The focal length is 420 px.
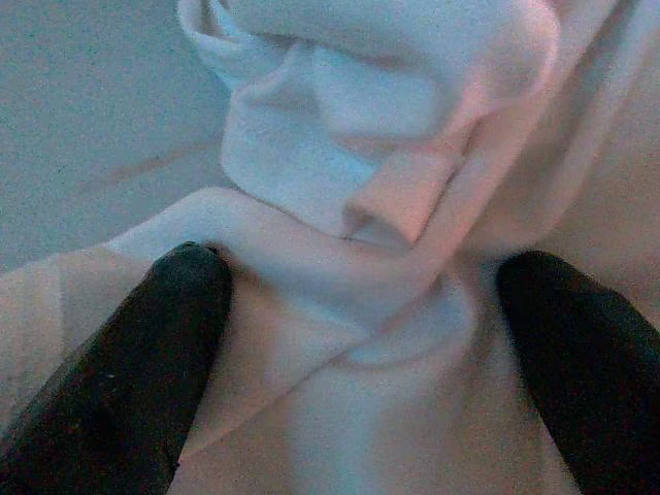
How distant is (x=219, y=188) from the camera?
0.302ft

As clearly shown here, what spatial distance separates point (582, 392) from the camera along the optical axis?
0.072 metres

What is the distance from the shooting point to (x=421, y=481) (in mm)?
83

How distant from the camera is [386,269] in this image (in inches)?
3.29

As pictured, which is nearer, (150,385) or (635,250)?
(150,385)

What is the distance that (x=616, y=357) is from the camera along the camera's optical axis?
0.215 feet

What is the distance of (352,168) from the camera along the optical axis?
0.082 m

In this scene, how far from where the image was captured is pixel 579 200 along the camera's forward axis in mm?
90

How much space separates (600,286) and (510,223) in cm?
2.1

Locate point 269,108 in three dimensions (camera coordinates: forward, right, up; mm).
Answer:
(83, -12, 27)

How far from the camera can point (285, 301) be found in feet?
0.291

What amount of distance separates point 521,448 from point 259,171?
0.078 m

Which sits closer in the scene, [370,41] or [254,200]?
[370,41]

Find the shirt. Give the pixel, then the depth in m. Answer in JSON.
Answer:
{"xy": [361, 207], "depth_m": 0.081}

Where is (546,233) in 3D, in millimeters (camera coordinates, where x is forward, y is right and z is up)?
(92, 48, 2)

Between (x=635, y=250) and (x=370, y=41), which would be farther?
(x=635, y=250)

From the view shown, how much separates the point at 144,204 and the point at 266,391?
60 millimetres

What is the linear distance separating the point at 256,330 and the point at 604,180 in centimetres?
8.0
